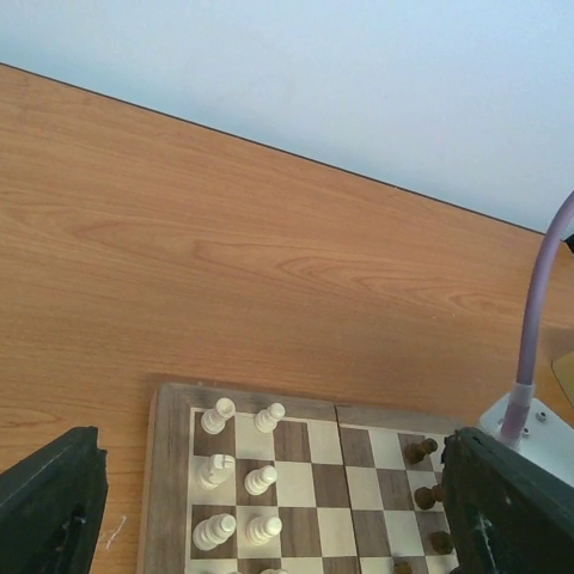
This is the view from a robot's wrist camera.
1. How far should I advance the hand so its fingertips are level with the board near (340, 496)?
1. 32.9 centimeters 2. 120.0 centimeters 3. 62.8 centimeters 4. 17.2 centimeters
4.
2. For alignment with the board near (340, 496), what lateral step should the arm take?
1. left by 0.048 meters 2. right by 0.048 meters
2.
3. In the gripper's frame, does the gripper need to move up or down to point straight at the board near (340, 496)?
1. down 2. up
1.
